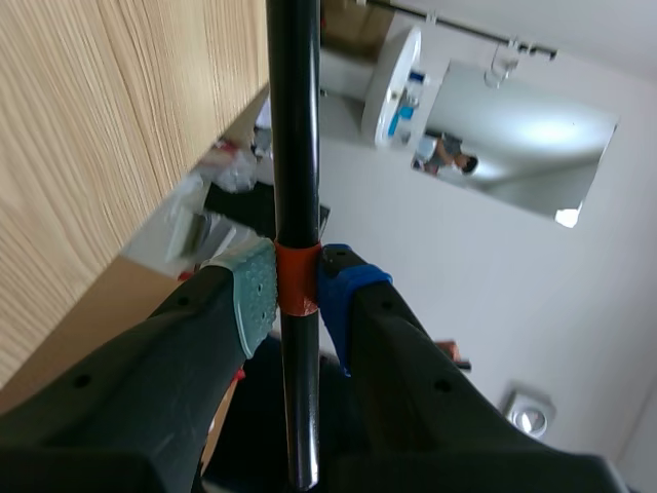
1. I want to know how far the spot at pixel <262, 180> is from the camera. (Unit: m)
2.020 m
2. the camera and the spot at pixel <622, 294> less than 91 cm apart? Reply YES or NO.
NO
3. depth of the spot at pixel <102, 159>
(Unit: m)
0.224 m
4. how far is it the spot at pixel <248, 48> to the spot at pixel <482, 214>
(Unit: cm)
203.8 cm
